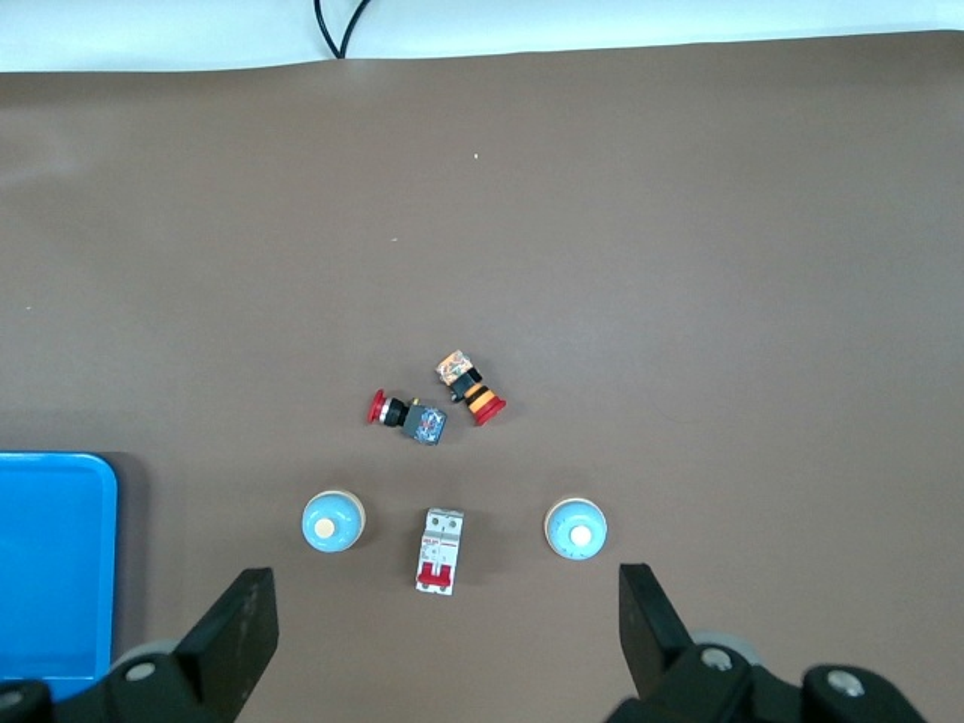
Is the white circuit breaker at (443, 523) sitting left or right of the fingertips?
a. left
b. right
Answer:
a
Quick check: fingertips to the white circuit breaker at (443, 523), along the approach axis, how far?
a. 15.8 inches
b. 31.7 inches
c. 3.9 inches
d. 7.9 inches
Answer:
a
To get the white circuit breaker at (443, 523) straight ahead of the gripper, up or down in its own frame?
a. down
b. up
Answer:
a
